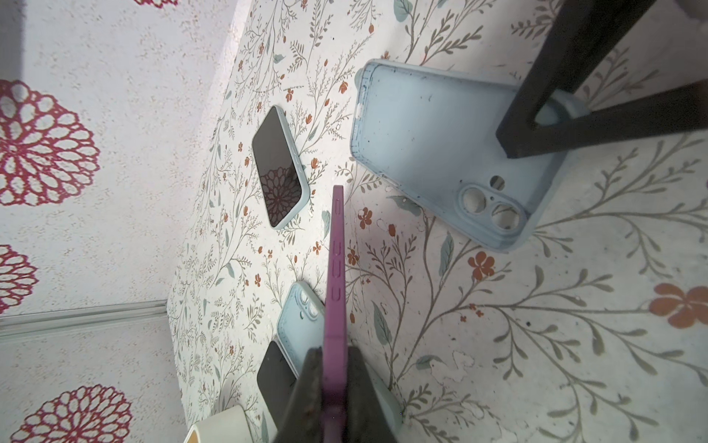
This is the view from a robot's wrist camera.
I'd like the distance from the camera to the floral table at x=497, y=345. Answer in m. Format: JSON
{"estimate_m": 0.141}
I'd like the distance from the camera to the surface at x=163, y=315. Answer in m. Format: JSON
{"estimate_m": 0.725}
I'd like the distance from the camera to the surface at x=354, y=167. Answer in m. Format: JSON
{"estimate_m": 0.230}
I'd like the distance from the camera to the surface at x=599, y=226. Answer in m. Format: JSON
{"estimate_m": 0.117}
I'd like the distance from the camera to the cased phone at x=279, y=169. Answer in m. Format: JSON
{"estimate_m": 0.310}
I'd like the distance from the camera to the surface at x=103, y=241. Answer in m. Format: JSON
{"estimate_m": 0.555}
